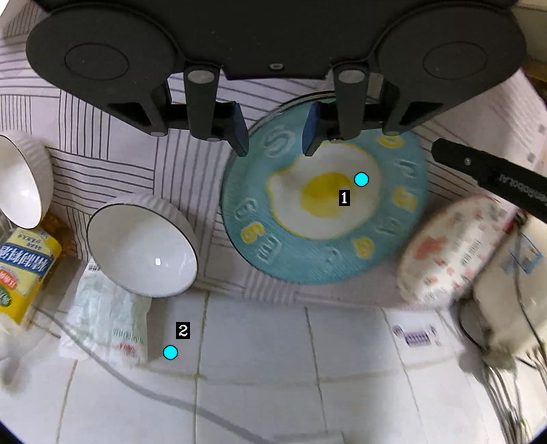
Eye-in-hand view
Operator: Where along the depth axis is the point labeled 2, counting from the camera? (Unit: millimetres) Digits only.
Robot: 251
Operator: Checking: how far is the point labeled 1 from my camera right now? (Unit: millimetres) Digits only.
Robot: 238
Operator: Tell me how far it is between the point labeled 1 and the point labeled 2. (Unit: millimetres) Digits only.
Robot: 290
